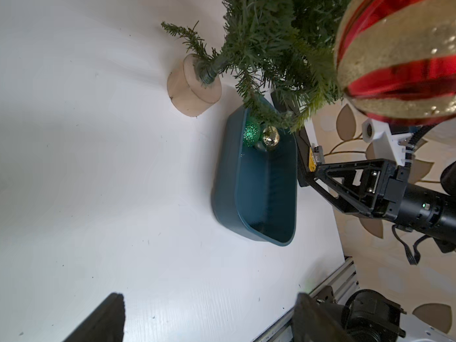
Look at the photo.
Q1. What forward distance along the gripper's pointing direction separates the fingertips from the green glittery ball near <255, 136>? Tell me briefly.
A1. That'd be 358 millimeters.

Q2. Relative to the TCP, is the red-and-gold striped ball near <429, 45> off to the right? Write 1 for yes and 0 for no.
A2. 1

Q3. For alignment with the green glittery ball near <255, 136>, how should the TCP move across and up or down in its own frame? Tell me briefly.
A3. Move 90 millimeters right and 34 millimeters down.

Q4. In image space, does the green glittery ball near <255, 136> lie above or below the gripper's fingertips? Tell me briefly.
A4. In the image, the green glittery ball near <255, 136> is above the gripper's fingertips.

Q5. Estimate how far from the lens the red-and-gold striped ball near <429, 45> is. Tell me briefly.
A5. Estimated at 95 millimeters.

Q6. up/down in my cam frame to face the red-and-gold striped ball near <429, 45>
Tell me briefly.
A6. Direction: up.

